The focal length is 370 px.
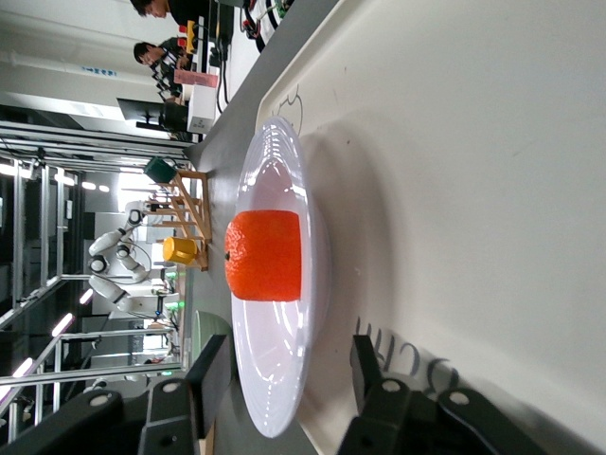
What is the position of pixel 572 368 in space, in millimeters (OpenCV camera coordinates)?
(69, 36, 93)

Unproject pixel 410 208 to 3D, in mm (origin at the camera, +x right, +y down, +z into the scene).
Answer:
(46, -9, 160)

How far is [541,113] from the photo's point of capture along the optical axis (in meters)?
0.105

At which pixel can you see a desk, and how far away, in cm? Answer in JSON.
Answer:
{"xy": [244, 59], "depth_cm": 64.9}

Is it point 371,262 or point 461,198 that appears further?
point 371,262

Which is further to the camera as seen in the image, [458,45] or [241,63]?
[241,63]

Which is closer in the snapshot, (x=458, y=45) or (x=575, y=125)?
(x=575, y=125)

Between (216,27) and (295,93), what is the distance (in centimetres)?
64.3

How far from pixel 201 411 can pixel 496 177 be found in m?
0.125

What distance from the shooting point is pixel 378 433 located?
0.086 m

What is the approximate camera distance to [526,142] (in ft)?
0.358

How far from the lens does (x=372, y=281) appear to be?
0.187m

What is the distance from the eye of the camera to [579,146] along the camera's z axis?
0.095 m

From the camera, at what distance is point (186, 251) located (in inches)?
38.15

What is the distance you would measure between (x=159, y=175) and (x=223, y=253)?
0.503 meters

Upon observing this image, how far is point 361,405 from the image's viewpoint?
0.124 metres

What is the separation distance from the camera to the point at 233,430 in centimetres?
53.0

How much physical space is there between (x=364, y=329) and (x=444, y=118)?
110mm
